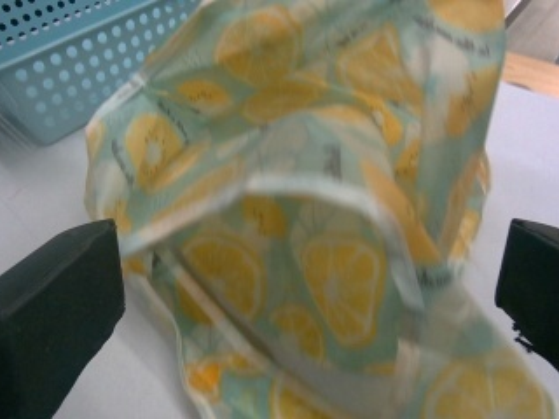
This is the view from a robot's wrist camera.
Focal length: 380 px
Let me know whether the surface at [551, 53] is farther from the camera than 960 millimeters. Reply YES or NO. YES
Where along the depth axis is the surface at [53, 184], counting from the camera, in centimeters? 31.5 centimeters
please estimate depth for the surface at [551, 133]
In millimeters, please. 320 millimeters
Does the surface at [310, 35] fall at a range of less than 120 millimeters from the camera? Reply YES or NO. NO
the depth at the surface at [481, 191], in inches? 10.9 inches
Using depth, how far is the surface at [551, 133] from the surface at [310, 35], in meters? 0.255 meters
